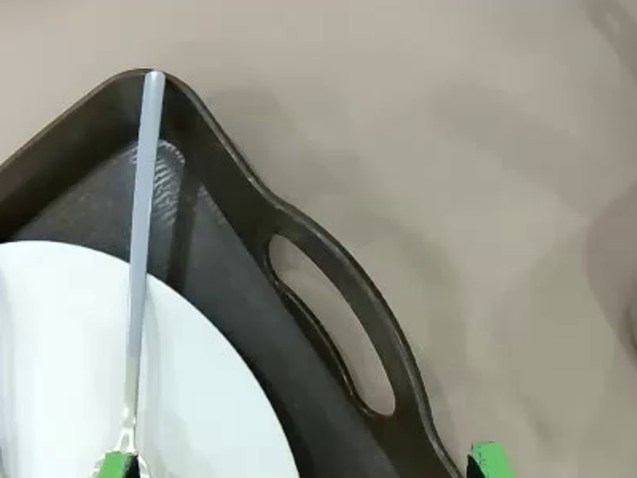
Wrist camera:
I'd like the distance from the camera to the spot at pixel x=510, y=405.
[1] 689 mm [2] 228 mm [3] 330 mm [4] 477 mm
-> 2
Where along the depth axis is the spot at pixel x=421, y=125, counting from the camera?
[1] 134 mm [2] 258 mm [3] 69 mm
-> 2
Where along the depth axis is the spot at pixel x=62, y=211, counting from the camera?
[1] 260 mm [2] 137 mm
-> 1
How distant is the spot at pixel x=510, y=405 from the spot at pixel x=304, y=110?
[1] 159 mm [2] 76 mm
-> 1
